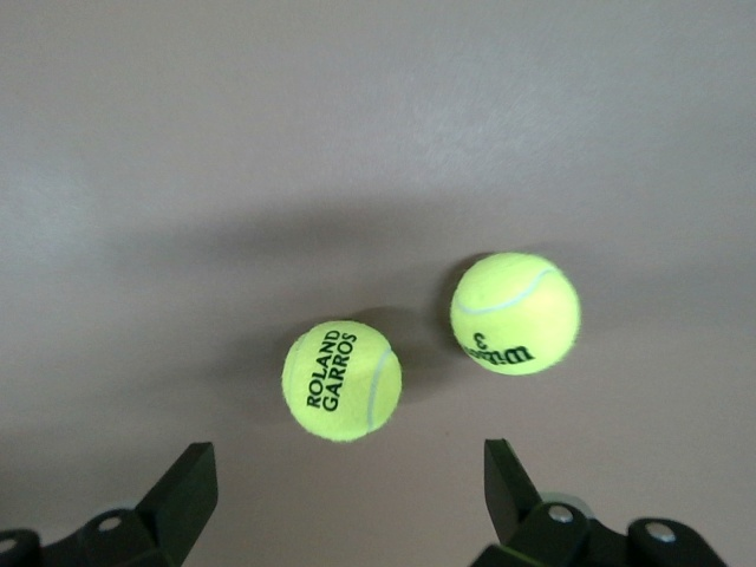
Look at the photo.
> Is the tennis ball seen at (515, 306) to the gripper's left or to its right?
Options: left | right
right
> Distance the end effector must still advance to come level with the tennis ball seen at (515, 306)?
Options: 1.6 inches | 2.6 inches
2.6 inches
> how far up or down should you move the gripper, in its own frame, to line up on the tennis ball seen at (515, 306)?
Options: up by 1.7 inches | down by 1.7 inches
up by 1.7 inches
